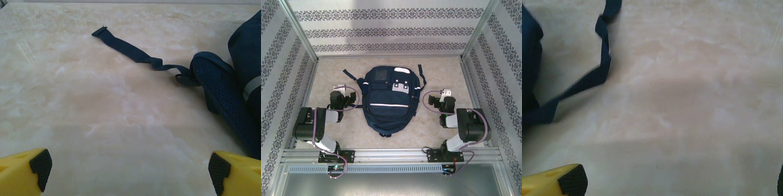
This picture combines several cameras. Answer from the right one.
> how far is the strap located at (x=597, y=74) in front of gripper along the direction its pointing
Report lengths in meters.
0.113 m
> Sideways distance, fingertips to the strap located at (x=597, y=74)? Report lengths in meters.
left 0.082 m
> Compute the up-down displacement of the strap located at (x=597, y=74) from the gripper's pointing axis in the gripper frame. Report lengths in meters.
up 0.011 m
